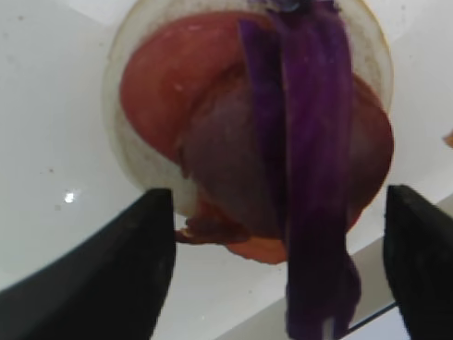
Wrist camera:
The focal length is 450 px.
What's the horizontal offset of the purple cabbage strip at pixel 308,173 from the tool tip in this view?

0.6 centimeters to the right

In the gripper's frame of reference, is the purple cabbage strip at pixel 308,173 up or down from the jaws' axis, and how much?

1.9 centimeters up

